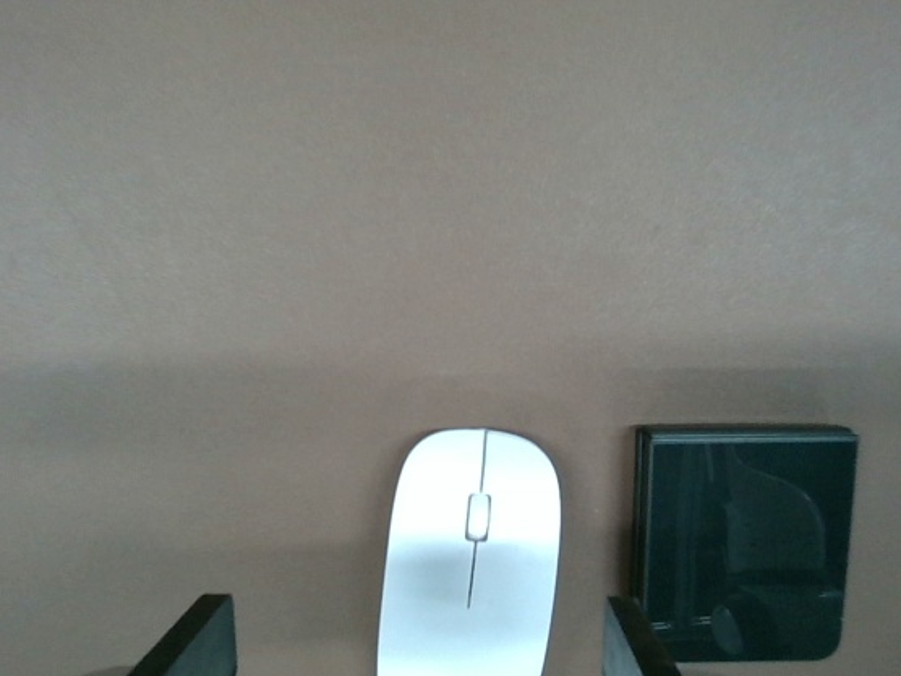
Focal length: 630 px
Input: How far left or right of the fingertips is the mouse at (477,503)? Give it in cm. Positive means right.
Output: 1.6
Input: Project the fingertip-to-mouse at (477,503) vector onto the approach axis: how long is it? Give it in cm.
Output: 3.9
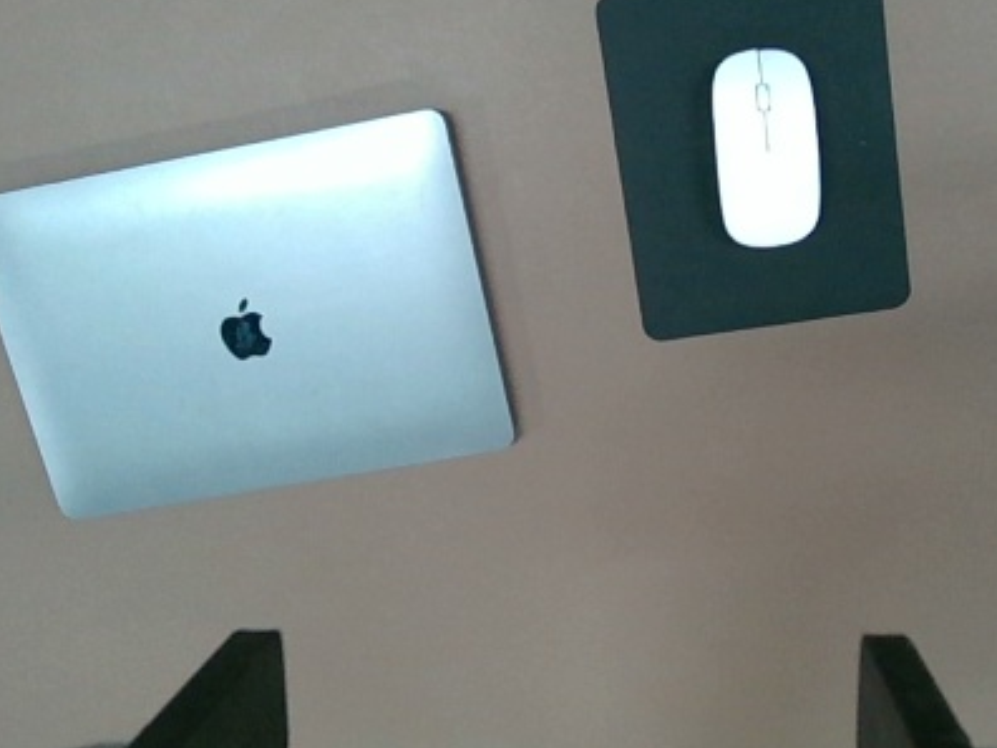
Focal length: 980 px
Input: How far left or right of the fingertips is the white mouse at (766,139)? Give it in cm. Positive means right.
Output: 8.6
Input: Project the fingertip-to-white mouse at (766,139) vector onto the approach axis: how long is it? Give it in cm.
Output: 40.1
